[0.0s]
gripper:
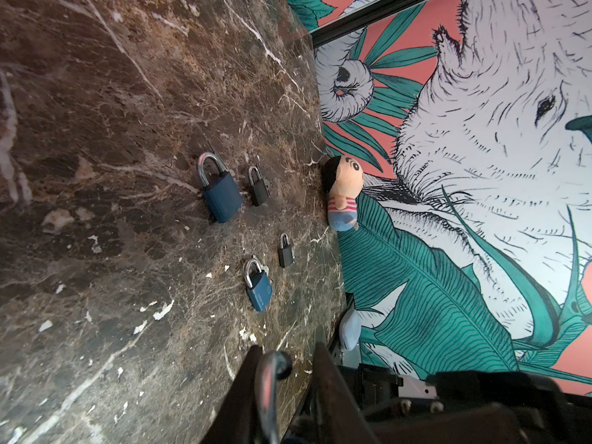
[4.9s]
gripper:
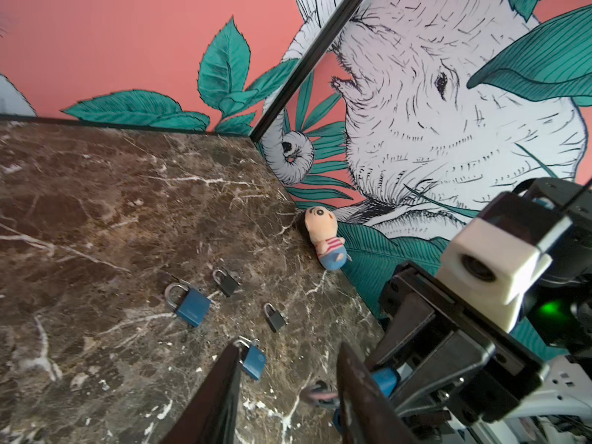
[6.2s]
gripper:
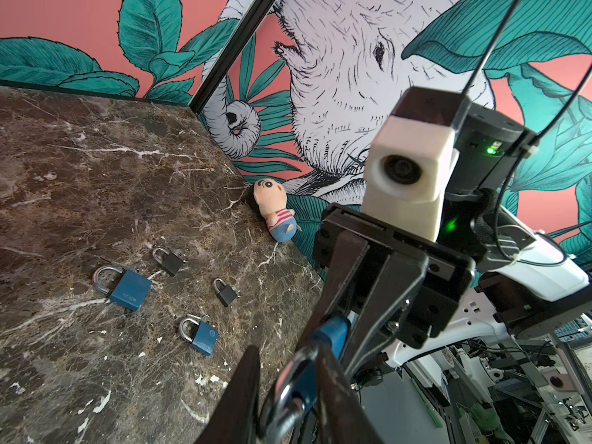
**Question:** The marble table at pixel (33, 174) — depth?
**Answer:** 33.6cm

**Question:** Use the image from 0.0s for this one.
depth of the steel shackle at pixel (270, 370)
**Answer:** 8.1cm

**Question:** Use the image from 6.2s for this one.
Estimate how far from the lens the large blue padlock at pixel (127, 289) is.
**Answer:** 33.7cm

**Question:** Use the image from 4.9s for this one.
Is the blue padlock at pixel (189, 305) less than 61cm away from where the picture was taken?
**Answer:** yes

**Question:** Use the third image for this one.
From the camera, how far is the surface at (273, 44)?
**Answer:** 69.4cm

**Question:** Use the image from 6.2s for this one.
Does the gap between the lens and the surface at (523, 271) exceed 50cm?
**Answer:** no

